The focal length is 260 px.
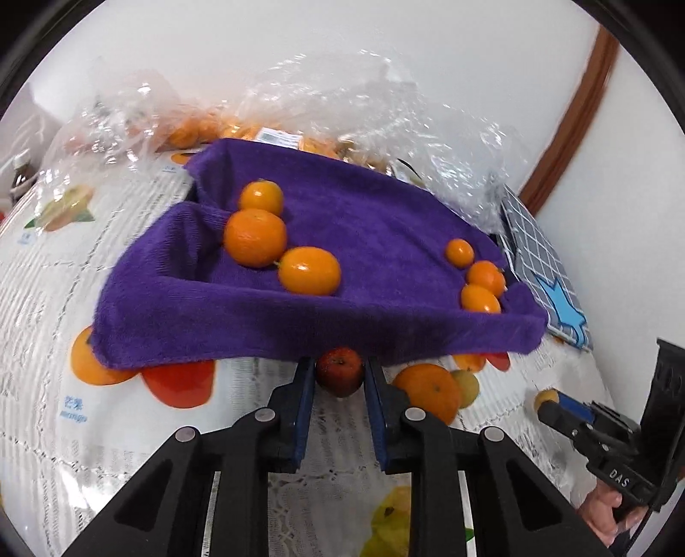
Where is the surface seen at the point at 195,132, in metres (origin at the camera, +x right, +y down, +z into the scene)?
(-0.185, -0.212, 0.251)

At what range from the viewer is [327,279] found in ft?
0.492

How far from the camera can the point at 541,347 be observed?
249 mm

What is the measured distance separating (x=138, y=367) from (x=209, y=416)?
0.043m

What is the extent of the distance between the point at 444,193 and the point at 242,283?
299mm

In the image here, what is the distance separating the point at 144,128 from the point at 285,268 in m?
0.228

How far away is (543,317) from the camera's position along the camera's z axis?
214mm

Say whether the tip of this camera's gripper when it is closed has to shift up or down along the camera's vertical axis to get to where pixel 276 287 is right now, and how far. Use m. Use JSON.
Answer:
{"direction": "up", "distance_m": 0.041}

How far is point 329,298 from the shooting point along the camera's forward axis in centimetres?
12.4

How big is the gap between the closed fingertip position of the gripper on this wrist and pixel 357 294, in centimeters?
6.5

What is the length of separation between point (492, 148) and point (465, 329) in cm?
24.8

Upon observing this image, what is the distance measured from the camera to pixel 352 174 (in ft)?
0.904

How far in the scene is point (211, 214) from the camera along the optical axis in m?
0.152

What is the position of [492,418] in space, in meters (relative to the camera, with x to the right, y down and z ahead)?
(0.115, 0.090, 0.157)

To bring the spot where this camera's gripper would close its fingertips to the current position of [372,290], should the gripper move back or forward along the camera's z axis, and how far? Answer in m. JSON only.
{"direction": "forward", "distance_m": 0.061}

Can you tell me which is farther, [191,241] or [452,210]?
[452,210]

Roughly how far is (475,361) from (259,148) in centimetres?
28.4

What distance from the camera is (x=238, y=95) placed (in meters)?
0.267

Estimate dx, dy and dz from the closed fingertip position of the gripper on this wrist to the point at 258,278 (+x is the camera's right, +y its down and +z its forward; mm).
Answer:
(-50, -46, 28)

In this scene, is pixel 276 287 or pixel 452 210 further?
pixel 452 210

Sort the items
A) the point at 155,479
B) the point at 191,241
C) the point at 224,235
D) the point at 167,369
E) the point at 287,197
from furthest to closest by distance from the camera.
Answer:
the point at 287,197, the point at 224,235, the point at 191,241, the point at 167,369, the point at 155,479

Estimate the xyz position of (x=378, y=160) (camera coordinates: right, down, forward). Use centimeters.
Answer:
(5.3, -18.5, 32.1)

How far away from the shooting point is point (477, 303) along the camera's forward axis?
0.656ft

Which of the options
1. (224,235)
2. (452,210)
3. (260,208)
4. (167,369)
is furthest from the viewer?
(452,210)

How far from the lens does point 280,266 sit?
149 mm

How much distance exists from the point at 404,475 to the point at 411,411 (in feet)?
0.218
